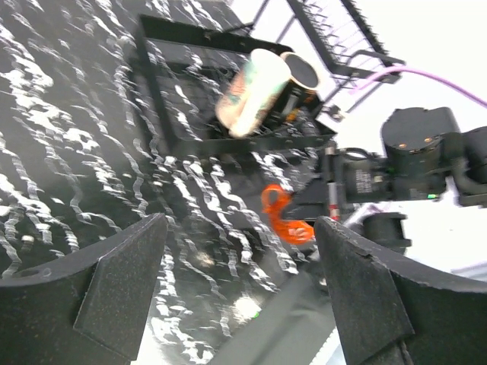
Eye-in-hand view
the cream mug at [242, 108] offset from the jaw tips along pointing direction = 37 centimeters
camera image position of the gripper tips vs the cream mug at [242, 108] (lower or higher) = lower
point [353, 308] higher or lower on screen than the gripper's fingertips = lower
